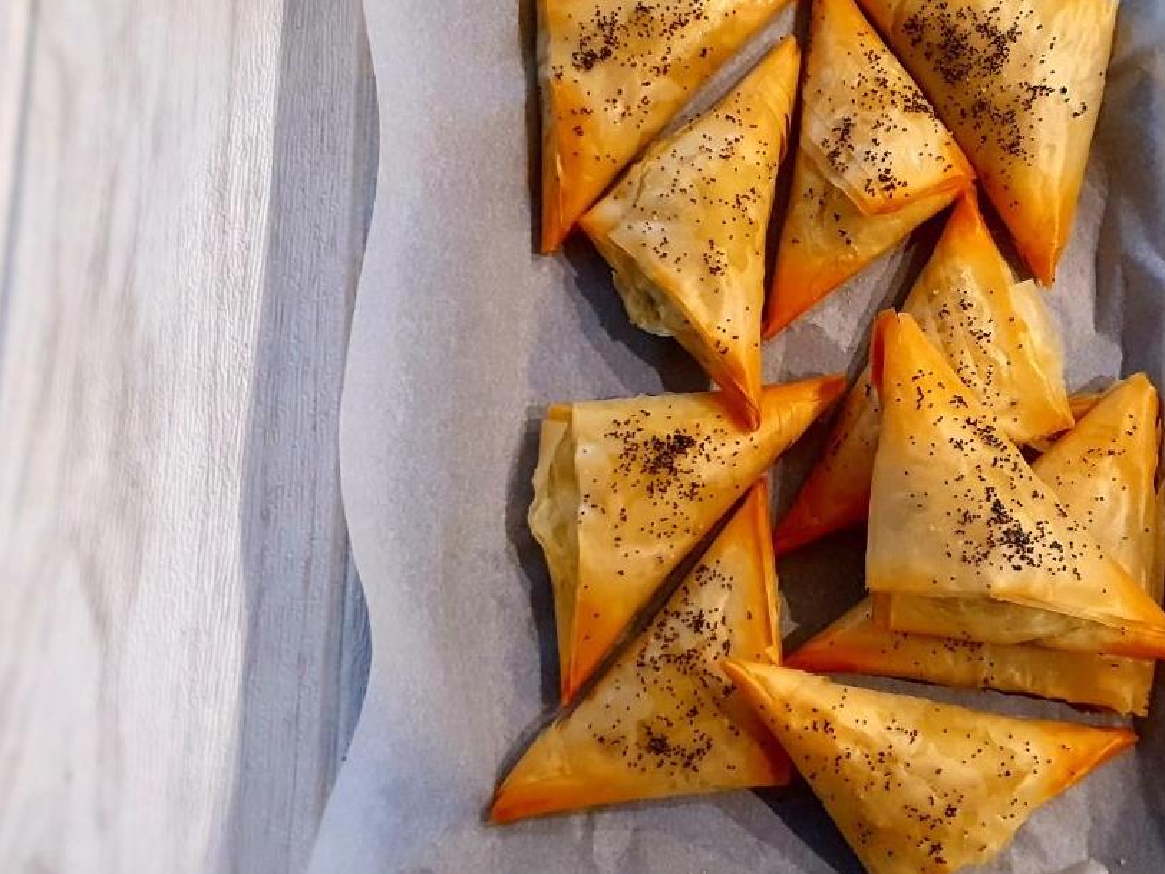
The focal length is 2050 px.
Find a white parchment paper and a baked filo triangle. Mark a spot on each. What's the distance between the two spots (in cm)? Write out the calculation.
White parchment paper: pixel (567, 335), depth ≈ 65.3 cm
Baked filo triangle: pixel (920, 769), depth ≈ 61.3 cm
Difference in the image plane ≈ 16.9 cm
Depth difference = 65.3 - 61.3 = 4.0 cm
Distance = √(difference in the image plane² + depth difference²) = √(16.9² + 4.0²) = 17.4 cm
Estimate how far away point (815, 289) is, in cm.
65.3
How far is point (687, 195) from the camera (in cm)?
64.6
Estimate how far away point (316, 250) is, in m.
0.66
